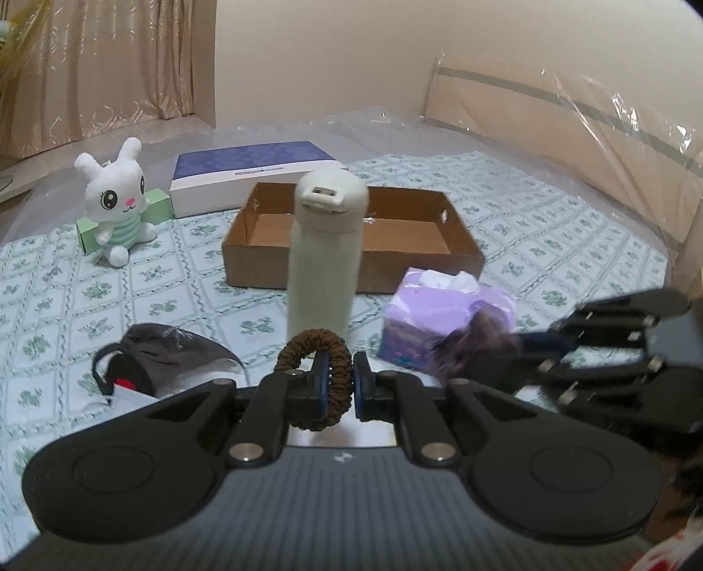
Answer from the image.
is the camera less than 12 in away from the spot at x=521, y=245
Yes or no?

No

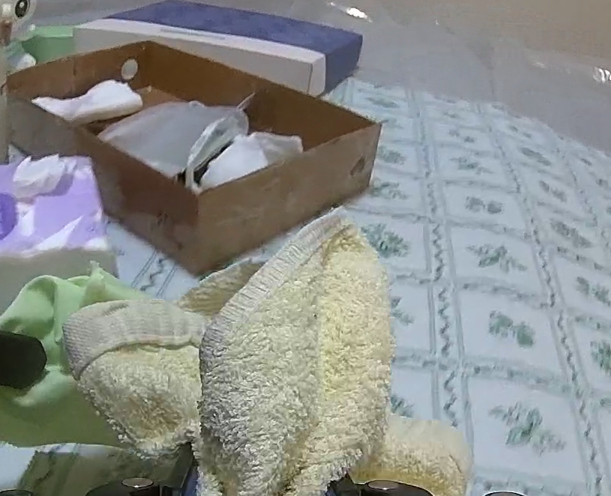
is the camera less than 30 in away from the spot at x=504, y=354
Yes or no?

Yes

